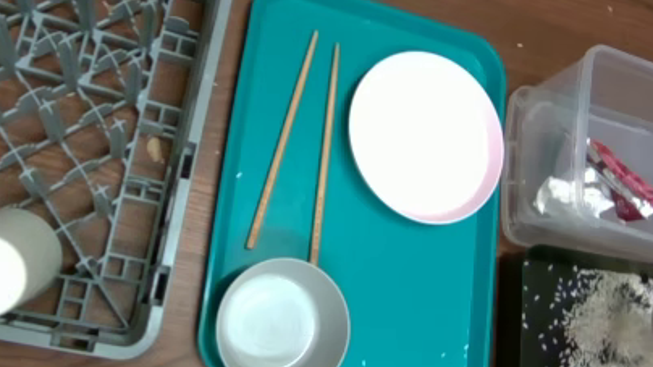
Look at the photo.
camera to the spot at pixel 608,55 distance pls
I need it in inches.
22.5 in

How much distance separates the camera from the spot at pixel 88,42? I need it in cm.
46.4 cm

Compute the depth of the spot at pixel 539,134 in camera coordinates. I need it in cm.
60.5 cm

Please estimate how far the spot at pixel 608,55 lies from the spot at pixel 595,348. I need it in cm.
32.3 cm

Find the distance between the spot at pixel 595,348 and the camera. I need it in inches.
24.5 in

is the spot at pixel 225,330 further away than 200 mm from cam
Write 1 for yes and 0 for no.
1

